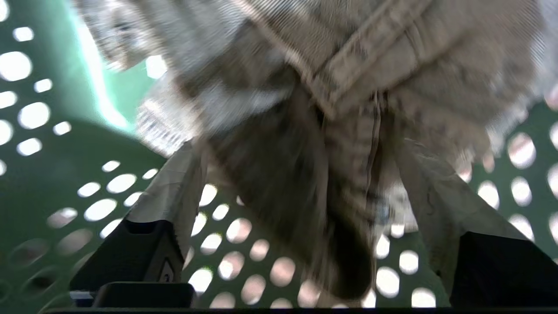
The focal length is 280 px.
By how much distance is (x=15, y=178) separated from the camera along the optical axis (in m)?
0.189

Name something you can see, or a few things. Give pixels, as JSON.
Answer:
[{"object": "crumpled grey-beige garment", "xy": [348, 78]}]
